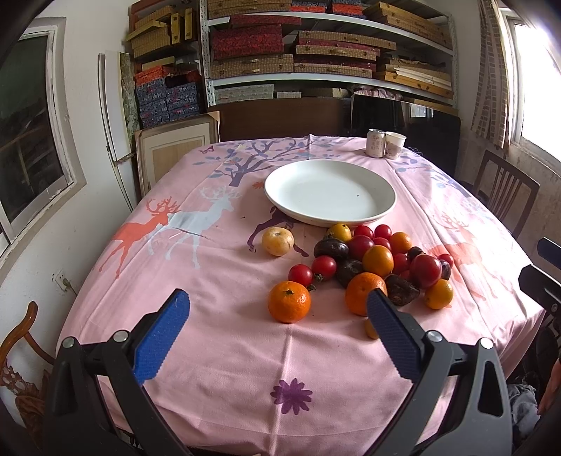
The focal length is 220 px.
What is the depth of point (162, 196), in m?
0.454
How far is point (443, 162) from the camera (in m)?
1.248
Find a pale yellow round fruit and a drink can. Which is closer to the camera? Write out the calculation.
Pale yellow round fruit: pixel (277, 241), depth: about 28.8 cm
Drink can: pixel (374, 136), depth: about 60.1 cm
Depths: 28.8 < 60.1
Closer: pale yellow round fruit
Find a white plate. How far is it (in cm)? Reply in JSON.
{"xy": [316, 192], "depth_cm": 43.6}
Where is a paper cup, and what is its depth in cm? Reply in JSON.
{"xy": [394, 140], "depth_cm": 58.3}
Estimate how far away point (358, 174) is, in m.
0.468
